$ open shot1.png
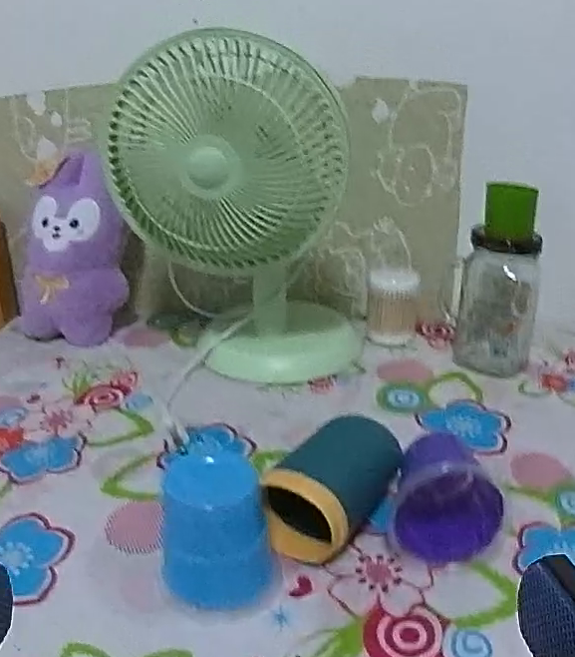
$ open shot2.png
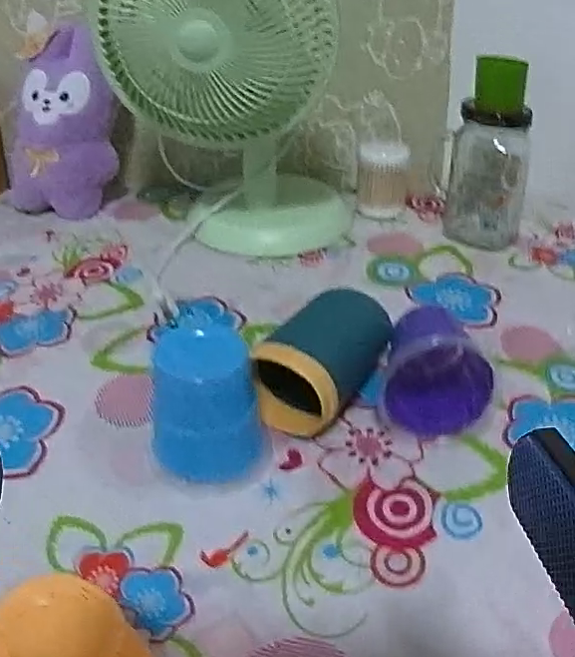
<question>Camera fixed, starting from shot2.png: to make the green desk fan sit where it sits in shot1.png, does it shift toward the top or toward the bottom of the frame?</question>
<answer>Toward the bottom.</answer>
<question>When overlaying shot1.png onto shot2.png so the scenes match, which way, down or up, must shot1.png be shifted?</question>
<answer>Up.</answer>
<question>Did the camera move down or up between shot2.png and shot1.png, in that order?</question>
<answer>Up.</answer>
